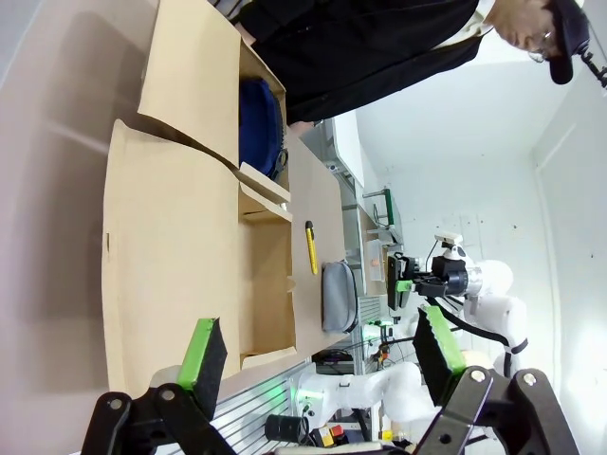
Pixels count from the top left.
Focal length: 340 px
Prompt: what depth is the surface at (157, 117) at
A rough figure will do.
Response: Estimated at 30 cm.

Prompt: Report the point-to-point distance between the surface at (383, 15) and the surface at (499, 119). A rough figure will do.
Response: Close to 273 cm.

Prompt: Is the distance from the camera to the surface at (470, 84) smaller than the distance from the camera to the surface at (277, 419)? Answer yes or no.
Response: No.

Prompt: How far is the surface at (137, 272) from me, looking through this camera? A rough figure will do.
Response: It's about 26 cm away.

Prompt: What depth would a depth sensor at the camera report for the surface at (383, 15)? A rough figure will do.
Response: 57 cm or so.

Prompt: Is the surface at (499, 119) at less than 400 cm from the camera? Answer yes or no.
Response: Yes.

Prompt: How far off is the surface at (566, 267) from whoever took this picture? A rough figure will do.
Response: About 253 cm from the camera.

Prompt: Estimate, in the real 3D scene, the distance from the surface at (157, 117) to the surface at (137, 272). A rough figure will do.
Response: Estimated: 15 cm.

